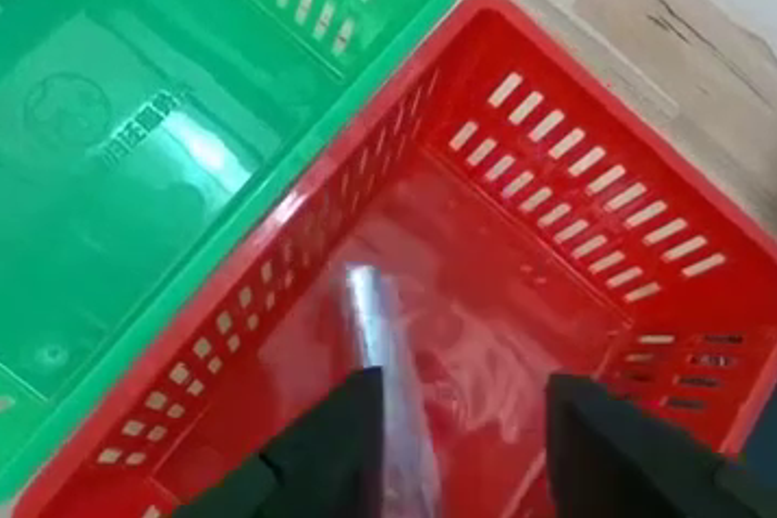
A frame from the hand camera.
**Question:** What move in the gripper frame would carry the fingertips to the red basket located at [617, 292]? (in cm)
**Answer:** right 5.5 centimetres, down 2.5 centimetres, forward 10.2 centimetres

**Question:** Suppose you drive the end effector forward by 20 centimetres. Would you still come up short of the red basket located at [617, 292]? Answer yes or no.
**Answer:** no

